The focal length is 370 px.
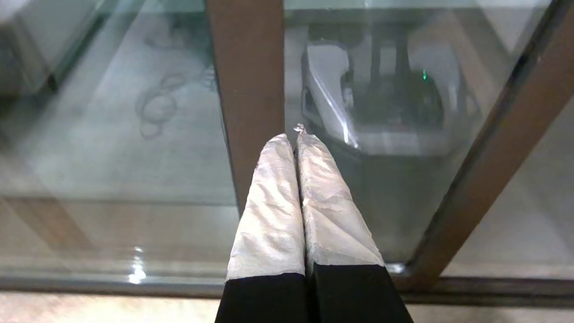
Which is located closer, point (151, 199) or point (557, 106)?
point (557, 106)

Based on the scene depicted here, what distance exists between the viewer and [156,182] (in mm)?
770

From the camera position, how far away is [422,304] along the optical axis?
3.769 feet

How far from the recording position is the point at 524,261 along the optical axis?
1079 millimetres

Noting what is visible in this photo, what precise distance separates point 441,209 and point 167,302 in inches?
33.32

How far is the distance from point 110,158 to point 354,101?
1.583 feet

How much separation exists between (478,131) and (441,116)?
3.28 inches

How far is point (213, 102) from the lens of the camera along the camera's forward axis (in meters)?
0.591

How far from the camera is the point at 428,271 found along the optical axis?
1.039 m

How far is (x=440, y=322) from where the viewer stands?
111.4cm

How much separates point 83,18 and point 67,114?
0.229 m

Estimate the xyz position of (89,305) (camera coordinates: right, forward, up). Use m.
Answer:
(-0.623, 1.106, -0.452)

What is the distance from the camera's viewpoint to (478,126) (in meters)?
0.631

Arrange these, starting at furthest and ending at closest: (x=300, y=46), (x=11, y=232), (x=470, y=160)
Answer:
(x=11, y=232) > (x=470, y=160) > (x=300, y=46)

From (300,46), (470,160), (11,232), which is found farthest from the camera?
(11,232)

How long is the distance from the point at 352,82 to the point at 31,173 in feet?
2.242

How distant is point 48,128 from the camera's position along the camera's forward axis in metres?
0.640

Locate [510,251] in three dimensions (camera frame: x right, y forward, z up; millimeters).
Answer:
(603, 1037, -244)

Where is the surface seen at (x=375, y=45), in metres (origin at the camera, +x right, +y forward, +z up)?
(0.117, 0.504, 0.154)

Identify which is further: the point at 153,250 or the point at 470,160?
the point at 153,250

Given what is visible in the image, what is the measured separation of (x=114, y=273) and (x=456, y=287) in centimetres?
104.0

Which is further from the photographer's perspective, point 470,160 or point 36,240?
point 36,240

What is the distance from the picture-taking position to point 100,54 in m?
0.520
